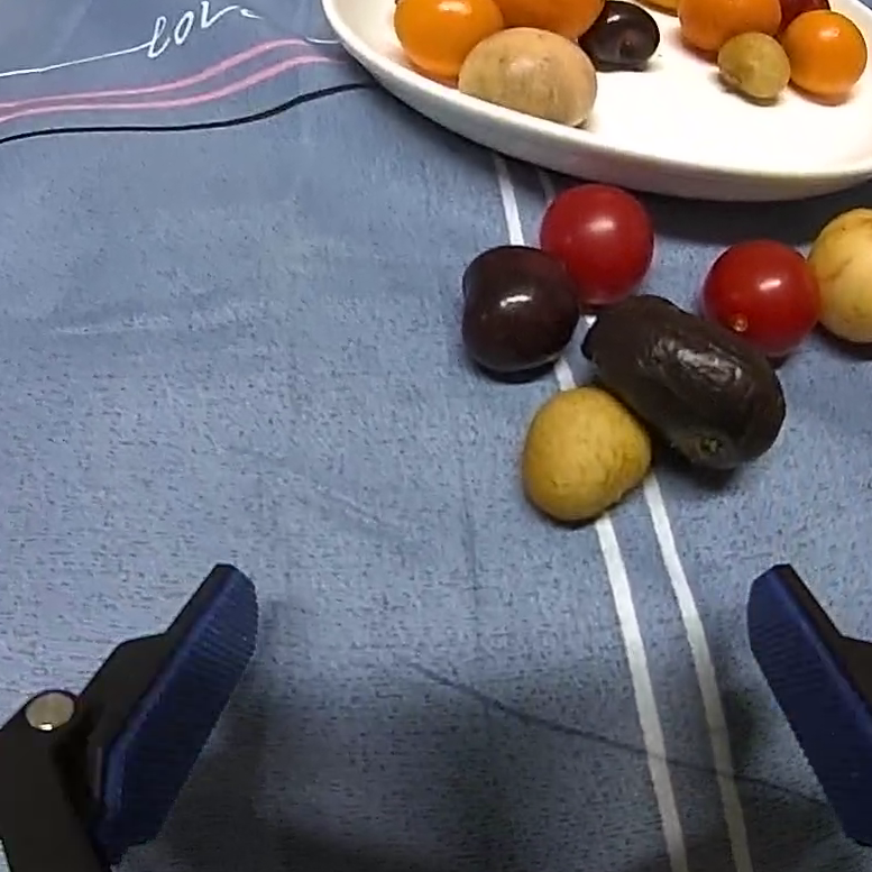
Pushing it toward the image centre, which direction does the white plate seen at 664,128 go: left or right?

Left

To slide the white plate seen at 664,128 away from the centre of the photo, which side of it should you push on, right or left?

Left

